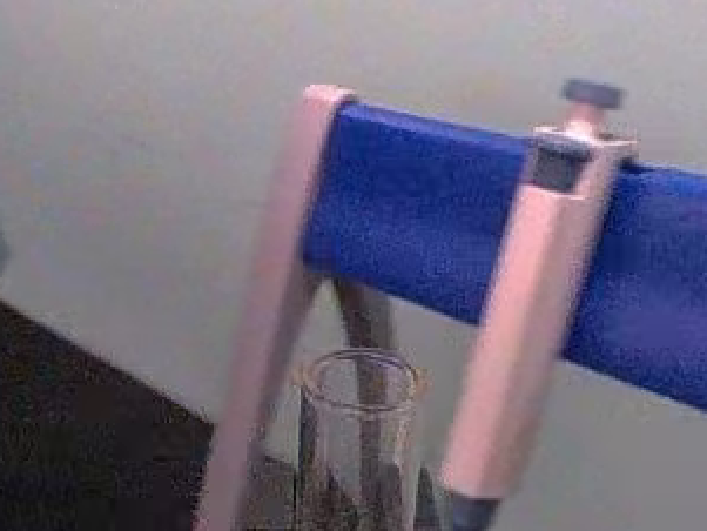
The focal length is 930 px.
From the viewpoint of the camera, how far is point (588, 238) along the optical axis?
292mm

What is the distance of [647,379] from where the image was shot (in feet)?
0.966

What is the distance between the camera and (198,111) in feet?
1.965

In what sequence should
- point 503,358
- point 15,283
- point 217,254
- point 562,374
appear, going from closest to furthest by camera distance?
1. point 503,358
2. point 562,374
3. point 217,254
4. point 15,283

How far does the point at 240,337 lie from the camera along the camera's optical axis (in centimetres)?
39.6

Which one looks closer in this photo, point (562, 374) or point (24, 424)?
point (562, 374)

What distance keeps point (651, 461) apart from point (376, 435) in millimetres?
349

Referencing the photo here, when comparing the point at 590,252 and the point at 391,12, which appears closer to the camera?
the point at 590,252

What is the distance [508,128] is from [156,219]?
0.299 metres

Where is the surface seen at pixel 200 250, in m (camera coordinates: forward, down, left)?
(0.631, -0.011, 0.105)

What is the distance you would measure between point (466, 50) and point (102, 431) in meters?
0.366

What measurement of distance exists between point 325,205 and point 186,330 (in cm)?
31.1

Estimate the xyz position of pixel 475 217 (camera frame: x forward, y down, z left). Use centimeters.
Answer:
(33.4, -1.8, -4.3)

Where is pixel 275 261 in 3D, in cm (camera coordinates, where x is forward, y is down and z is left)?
(38.6, -0.2, 3.3)

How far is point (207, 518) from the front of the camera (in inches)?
15.92

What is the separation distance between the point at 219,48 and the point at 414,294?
11.24 inches

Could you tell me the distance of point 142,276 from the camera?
0.682 m

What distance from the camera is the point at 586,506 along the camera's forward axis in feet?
1.554

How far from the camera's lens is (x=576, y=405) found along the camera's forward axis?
46.4 centimetres

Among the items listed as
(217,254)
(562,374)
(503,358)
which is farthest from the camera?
(217,254)

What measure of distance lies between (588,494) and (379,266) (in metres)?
0.188

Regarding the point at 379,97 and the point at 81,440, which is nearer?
the point at 379,97

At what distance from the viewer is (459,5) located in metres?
0.452
